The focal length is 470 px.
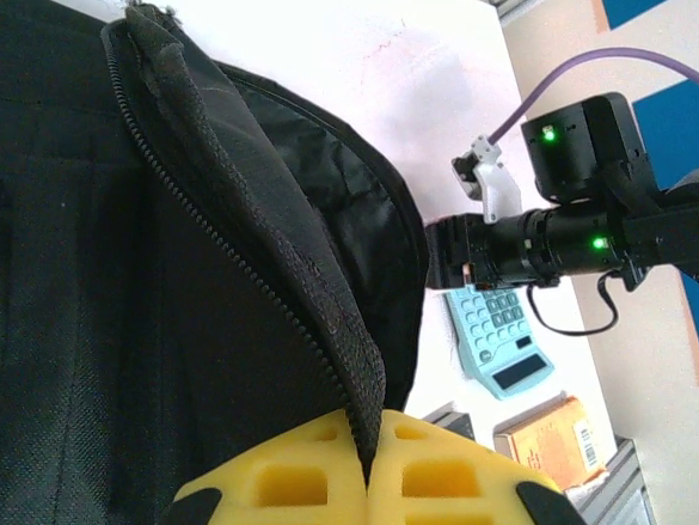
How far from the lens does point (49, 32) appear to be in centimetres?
29.0

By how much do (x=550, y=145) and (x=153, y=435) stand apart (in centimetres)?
31.0

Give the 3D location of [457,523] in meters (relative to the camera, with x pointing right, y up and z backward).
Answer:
(0.014, -0.033, -0.059)

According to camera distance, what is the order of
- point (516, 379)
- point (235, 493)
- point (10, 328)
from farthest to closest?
1. point (516, 379)
2. point (10, 328)
3. point (235, 493)

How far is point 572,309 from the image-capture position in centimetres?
68.4

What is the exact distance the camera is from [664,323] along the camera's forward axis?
0.668 meters

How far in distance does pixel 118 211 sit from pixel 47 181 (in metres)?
0.039

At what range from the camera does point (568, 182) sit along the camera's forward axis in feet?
1.074

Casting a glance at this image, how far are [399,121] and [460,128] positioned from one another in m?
0.114

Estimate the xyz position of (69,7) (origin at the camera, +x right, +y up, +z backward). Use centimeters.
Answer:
(-18.3, 16.6, -30.8)

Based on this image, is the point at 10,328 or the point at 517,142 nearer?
the point at 10,328

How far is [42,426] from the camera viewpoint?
0.221 m

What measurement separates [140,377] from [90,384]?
24 mm

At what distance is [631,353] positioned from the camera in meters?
0.705

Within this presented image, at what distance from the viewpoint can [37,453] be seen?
0.216m

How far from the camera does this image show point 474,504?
0.198ft

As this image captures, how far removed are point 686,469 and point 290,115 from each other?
2.492 ft

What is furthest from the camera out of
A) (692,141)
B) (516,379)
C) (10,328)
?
(692,141)

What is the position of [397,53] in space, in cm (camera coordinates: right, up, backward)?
(5.6, 24.5, -54.5)

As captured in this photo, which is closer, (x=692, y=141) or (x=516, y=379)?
(x=516, y=379)

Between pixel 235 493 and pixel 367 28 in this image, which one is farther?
pixel 367 28

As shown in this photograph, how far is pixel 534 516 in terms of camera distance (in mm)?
56
